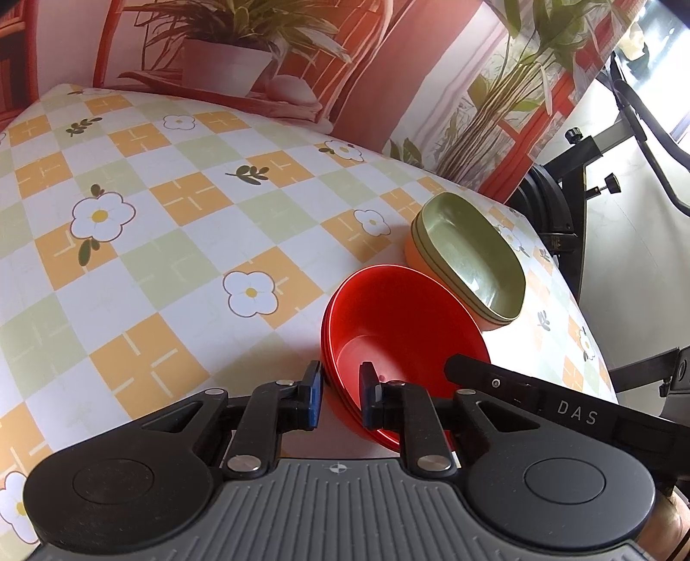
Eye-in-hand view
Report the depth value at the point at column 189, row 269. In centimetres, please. It's roughly 21.1 centimetres from the lens.
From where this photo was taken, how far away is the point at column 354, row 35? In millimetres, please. That's 380 millimetres.
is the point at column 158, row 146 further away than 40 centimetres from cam No.
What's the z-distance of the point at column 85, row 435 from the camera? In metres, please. Its depth is about 0.120 metres.
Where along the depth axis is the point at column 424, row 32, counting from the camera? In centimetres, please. 39.6 centimetres from the camera.
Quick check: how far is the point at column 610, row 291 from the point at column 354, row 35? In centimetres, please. Around 102.6 centimetres, point to point.
